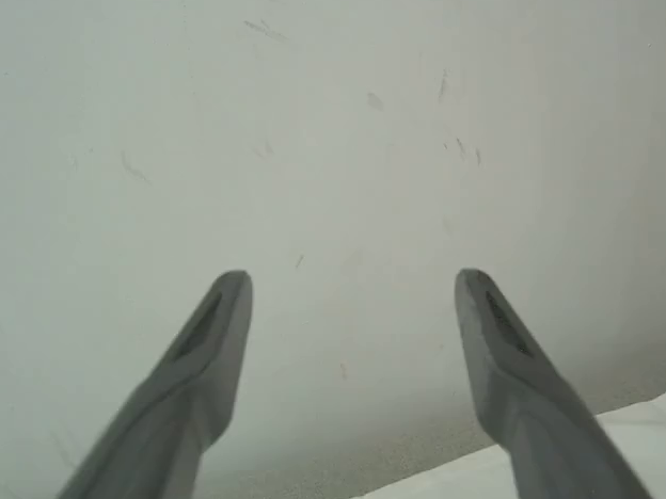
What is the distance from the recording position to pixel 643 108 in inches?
18.94

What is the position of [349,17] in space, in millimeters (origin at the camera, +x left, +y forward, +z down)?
(-13, 394, -180)

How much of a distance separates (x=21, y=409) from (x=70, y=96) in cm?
27.3

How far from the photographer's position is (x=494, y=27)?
42.0cm

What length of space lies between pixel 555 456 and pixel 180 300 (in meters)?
0.42

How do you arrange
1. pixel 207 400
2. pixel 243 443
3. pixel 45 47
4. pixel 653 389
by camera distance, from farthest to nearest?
pixel 243 443 > pixel 653 389 > pixel 45 47 > pixel 207 400

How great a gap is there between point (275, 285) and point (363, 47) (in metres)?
0.21

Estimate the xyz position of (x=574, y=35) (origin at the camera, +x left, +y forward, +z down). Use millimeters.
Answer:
(-215, 437, -190)

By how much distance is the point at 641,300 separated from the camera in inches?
22.75

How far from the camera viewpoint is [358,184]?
449 millimetres

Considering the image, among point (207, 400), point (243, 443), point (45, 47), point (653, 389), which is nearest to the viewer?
point (207, 400)

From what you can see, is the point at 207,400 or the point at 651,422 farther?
the point at 651,422

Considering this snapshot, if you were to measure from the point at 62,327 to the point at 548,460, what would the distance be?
45.3 centimetres

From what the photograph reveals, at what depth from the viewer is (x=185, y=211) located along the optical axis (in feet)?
1.40

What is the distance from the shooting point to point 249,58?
391 mm

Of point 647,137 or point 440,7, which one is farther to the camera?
point 647,137

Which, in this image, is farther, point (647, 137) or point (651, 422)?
point (647, 137)

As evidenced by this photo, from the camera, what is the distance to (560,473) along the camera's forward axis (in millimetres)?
65

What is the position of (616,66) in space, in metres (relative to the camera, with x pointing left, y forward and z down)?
(-0.264, 0.458, -0.170)

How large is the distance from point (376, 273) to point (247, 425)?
0.19 m

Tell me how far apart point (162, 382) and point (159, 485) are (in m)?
0.02

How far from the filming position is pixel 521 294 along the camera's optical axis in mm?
534

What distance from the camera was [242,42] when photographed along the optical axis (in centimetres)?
38.6
